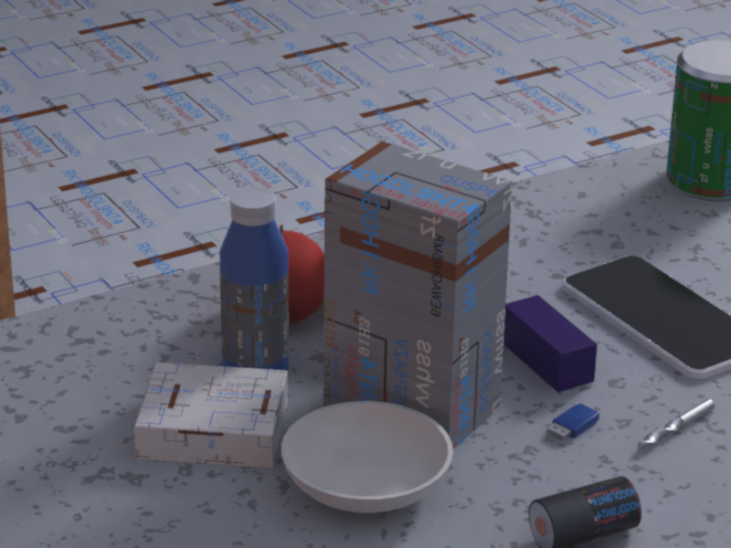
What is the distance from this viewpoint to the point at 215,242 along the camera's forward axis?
3.447 metres

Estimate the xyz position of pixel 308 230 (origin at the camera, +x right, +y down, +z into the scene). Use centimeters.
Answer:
(-9.4, -7.2, 348.6)

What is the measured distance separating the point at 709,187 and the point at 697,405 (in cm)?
30.8

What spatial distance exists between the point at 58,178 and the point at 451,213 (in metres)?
2.420

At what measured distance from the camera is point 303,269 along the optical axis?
1.470m

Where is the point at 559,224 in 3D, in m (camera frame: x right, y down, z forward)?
(0.151, -0.039, 1.641)

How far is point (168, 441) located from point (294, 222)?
2.171 meters

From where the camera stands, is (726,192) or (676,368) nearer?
(676,368)

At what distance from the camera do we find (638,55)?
4.121 metres

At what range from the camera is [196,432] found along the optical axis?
1.342 m

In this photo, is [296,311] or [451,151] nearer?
[296,311]

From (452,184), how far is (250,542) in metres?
0.256

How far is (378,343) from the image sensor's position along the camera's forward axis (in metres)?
1.362

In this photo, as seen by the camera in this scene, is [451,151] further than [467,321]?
Yes

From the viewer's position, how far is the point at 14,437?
1.377 metres

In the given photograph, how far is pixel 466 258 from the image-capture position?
1306mm

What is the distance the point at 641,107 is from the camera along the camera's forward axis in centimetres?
391.6
